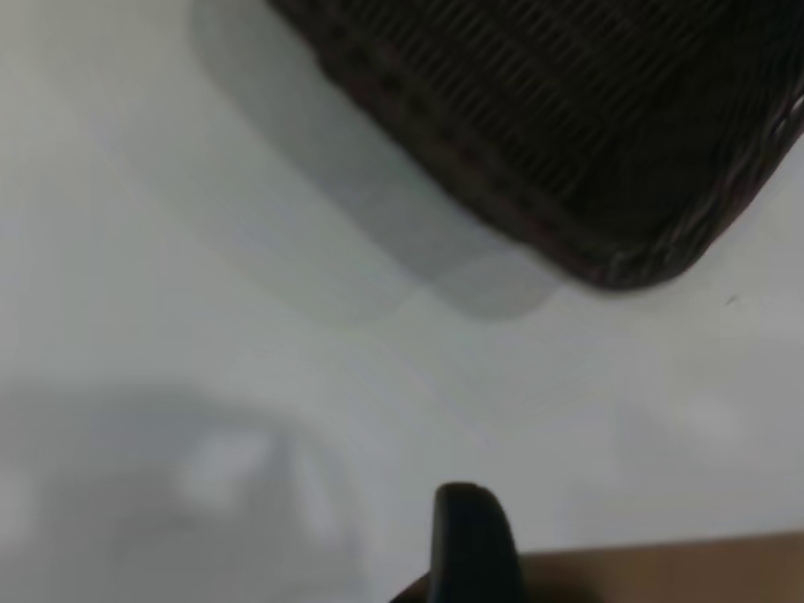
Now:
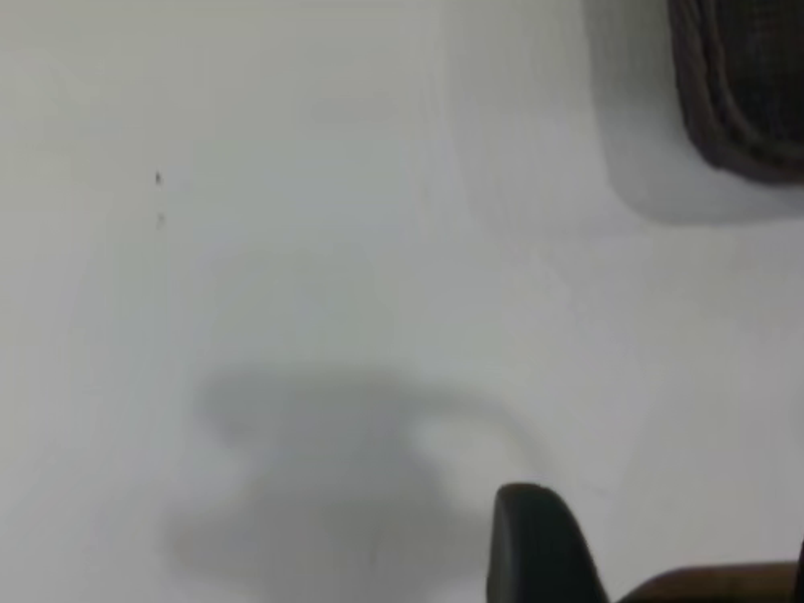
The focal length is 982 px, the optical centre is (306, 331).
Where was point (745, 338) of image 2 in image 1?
[535, 301]
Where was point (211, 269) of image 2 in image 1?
out of view
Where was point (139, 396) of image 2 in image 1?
out of view
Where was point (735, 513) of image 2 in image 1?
[520, 489]
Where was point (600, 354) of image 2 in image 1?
[387, 312]
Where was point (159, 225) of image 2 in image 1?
out of view
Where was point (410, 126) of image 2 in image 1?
[184, 38]
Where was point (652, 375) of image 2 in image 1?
[440, 337]
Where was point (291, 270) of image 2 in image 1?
[32, 197]
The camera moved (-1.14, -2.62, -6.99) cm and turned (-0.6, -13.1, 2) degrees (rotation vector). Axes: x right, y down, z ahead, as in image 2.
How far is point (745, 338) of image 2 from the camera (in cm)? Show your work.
Same point in image 1: (535, 301)
Lens distortion: small
Without the rotation = (535, 301) rotated by (0.6, 13.1, -2) degrees = (788, 275)
Disparity in y = 275 - 338 = -63 px
Pixels from centre = 275 - 331 = -56 px
Depth = (focal length · move down - pixels from centre · move ahead) / disparity = (982 · (-2.62) - (-56) · (-6.99)) / (-63) = (-2572.84 - 391.44) / (-63) = -2964.28 / (-63) = 47.1 cm
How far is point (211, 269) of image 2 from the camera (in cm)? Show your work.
Same point in image 1: out of view, so can't triangulate
Depth by eye ≈ 48.4 cm
